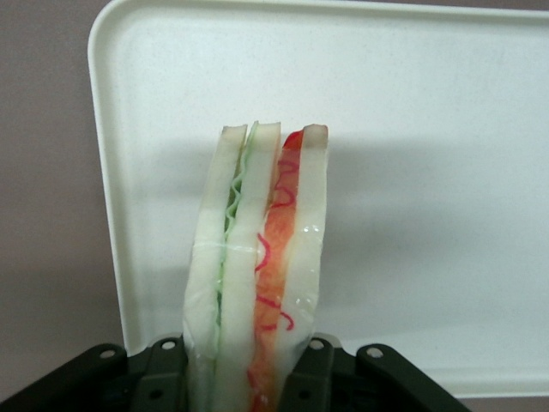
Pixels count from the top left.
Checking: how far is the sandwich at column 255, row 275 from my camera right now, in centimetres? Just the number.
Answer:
11.3
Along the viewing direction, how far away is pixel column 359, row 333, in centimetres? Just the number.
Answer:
24.8
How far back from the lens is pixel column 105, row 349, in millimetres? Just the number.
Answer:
112
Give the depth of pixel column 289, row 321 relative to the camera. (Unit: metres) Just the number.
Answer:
0.107
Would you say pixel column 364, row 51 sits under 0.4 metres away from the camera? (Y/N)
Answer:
Y
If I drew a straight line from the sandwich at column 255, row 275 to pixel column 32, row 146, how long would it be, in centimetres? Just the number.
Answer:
17.4
